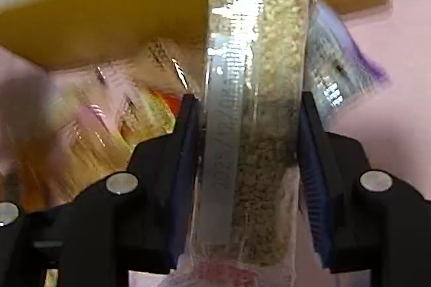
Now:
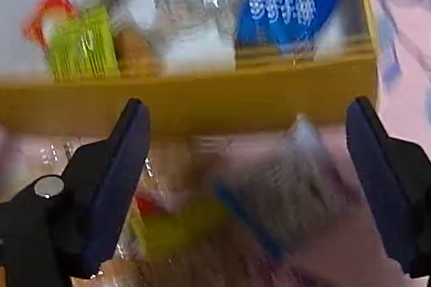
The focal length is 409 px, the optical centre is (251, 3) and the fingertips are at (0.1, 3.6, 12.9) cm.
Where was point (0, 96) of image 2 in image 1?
[31, 24]
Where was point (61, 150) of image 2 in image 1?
[94, 79]
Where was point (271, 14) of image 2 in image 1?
out of view
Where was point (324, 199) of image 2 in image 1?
[349, 76]
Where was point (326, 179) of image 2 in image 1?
[350, 57]
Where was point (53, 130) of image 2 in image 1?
[84, 58]
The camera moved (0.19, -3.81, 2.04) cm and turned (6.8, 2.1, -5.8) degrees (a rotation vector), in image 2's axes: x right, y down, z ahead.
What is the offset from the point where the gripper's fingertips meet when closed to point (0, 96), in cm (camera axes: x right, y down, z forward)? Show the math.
In image 1: (31, 24)
Lens distortion: too large to triangulate
Depth ≈ 24.1 cm
Right of the camera ≈ -17.5 cm
Down from the camera ≈ 6.5 cm
Offset = (right, down, depth) − fingertips = (-17.5, 6.5, 24.1) − (0.1, 3.6, 12.9) = (-17.6, 2.9, 11.2) cm
Would closing now pinch that exact spot? no
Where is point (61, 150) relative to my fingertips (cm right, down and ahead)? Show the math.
In image 1: (94, 79)
Lens distortion: too large to triangulate
Depth ≈ 30.7 cm
Right of the camera ≈ -16.3 cm
Down from the camera ≈ 12.7 cm
Offset = (right, down, depth) − fingertips = (-16.3, 12.7, 30.7) − (0.1, 3.6, 12.9) = (-16.4, 9.1, 17.8) cm
Would closing now pinch that exact spot? no
